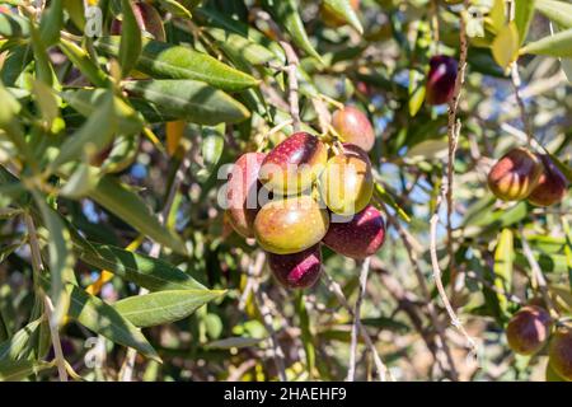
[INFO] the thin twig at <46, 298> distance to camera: 328 mm
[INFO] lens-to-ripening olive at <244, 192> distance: 344 mm
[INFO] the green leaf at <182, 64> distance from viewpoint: 330 mm
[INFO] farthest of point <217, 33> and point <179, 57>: Point <217, 33>
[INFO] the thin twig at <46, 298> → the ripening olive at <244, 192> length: 62 mm
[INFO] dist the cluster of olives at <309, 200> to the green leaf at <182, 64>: 50 mm
